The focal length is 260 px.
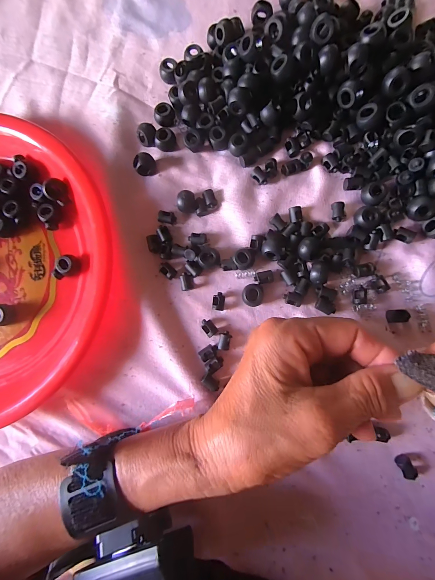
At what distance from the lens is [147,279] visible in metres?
0.219

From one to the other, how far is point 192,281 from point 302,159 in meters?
0.132

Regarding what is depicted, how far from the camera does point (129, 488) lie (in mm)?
148

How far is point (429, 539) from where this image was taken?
0.620 ft

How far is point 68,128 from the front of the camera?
23.7cm

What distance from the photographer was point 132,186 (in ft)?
0.735

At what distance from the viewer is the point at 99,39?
0.246 metres

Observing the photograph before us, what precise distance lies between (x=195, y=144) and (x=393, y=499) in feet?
1.029

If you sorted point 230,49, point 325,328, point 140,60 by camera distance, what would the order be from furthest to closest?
point 140,60
point 230,49
point 325,328

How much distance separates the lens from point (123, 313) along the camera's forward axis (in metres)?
0.211

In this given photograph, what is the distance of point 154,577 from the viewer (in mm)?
145

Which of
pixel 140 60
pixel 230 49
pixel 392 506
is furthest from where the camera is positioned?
pixel 140 60

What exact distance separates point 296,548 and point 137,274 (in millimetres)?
239

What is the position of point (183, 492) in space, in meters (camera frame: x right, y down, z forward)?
(-0.017, 0.105, 0.138)

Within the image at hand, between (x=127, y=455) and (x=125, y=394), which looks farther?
(x=125, y=394)

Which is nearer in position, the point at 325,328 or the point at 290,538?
the point at 325,328

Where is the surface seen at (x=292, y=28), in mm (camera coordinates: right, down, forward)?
(57, -201, 202)

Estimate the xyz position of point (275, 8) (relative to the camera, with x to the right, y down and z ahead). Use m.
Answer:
(0.051, -0.248, 0.233)

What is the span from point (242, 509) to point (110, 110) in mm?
347

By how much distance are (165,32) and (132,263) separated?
21.8cm

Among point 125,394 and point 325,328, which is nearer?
point 325,328

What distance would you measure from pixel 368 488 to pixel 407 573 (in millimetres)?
59

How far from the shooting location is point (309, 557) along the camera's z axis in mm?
194
